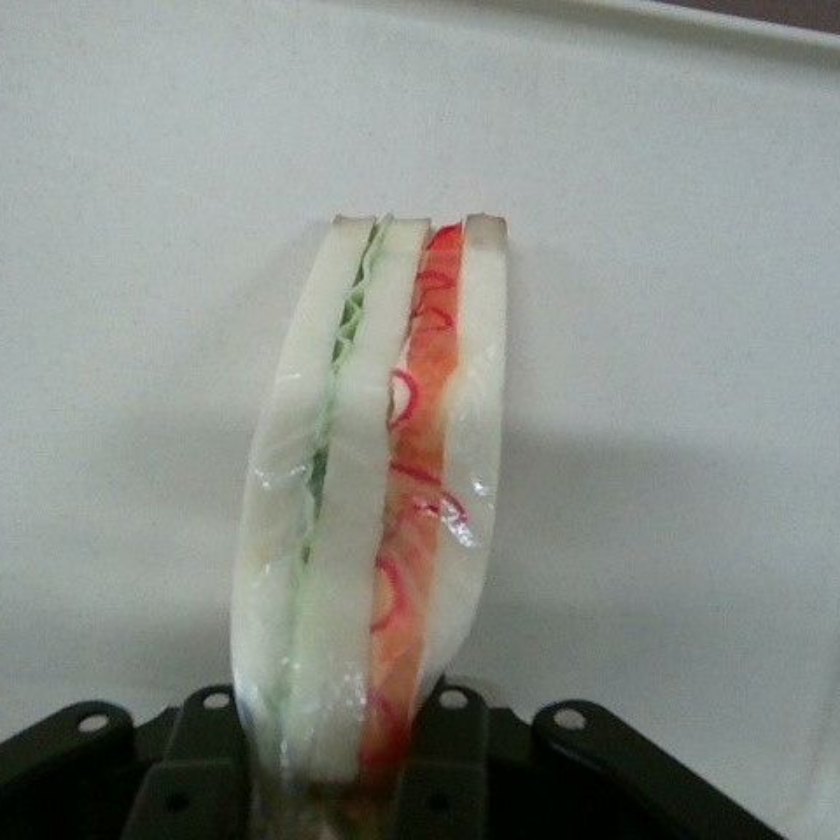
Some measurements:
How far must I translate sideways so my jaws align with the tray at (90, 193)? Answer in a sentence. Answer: The side offset from the fingertips to the tray works out to 2.8 inches to the left.
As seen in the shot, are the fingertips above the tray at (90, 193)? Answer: No.
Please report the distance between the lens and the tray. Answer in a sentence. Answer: Measured from the camera, the tray is 7.1 inches away.
